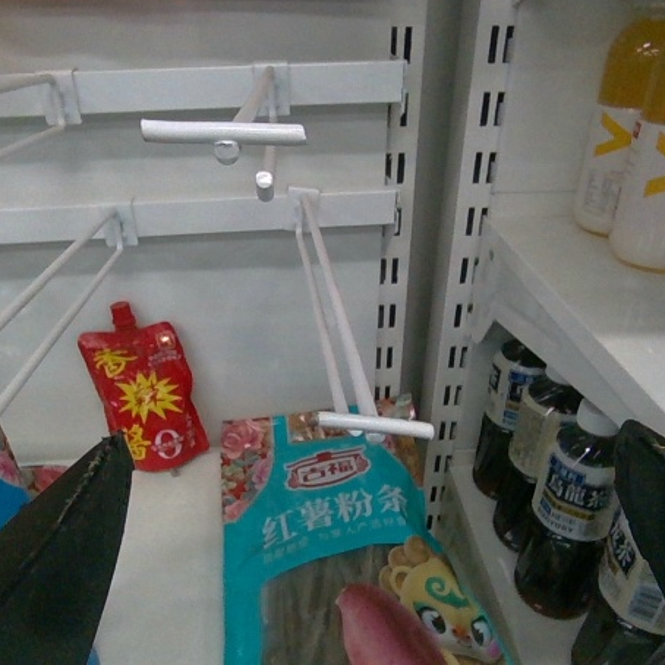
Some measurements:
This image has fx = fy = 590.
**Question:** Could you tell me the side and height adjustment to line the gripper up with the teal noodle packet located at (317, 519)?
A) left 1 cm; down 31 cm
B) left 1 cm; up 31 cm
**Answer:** A) left 1 cm; down 31 cm

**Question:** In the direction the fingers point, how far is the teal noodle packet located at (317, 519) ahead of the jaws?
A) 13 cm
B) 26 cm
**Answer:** B) 26 cm

